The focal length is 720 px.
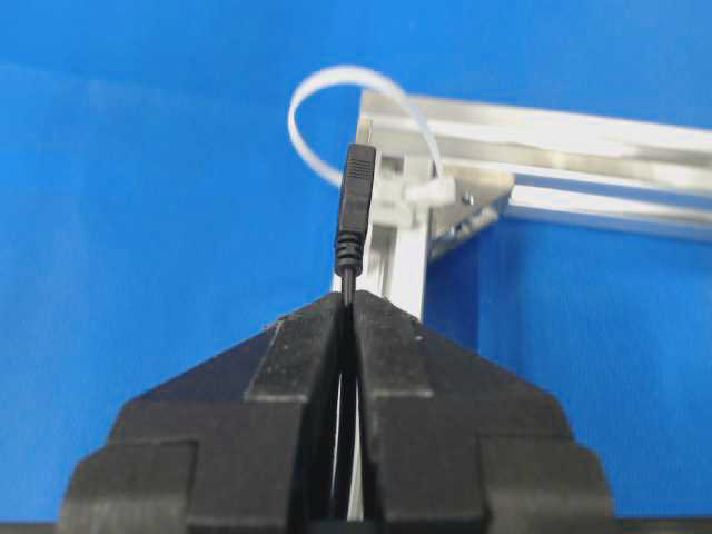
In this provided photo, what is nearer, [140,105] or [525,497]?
[525,497]

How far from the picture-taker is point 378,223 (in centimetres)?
23.3

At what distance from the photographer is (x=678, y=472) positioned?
0.23m

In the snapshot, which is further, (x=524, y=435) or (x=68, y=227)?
(x=68, y=227)

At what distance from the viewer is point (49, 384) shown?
0.23 meters

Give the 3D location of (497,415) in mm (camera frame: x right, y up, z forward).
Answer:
(18, -17, 89)

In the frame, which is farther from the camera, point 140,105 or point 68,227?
point 140,105

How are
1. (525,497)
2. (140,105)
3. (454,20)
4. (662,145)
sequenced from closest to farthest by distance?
1. (525,497)
2. (662,145)
3. (140,105)
4. (454,20)

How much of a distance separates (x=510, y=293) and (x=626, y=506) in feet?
0.26

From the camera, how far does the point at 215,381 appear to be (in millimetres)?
102

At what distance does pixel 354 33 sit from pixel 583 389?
0.18 metres

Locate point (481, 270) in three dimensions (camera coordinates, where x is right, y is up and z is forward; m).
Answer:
(0.047, 0.002, 0.260)

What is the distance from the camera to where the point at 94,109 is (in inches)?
11.45

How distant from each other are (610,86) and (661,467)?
168mm

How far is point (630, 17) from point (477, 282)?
0.17 meters

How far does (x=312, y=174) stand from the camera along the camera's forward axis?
28.0cm

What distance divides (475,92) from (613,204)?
0.274 feet

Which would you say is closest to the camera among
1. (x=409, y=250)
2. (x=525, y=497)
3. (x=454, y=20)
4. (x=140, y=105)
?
(x=525, y=497)

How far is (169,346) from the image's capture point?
0.786 feet

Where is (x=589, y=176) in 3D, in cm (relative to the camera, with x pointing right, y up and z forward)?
(8.1, 3.4, 24.6)

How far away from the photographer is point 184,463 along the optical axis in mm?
80

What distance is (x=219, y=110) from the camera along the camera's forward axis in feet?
0.97

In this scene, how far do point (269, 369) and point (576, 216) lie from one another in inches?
7.31
